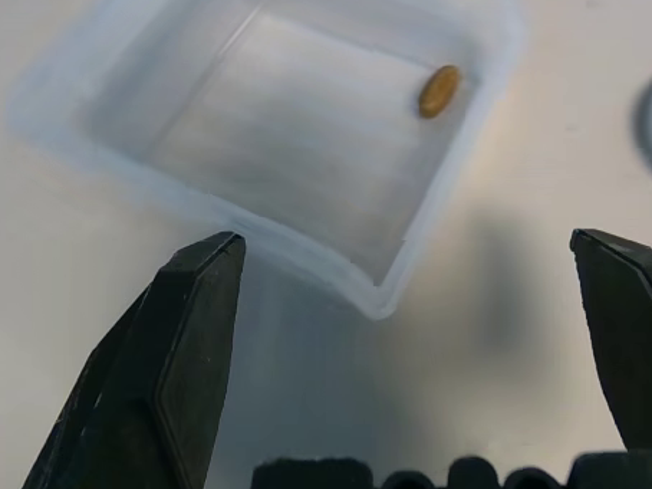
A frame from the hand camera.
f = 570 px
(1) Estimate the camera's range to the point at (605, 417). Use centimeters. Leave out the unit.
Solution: 14.7
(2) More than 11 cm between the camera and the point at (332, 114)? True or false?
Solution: True.
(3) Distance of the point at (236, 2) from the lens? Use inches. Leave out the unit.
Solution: 9.0
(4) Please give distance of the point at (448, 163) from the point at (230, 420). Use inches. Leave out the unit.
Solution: 4.0
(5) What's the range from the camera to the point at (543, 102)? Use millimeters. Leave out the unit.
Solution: 189
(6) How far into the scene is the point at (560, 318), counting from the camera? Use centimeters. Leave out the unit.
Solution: 15.9
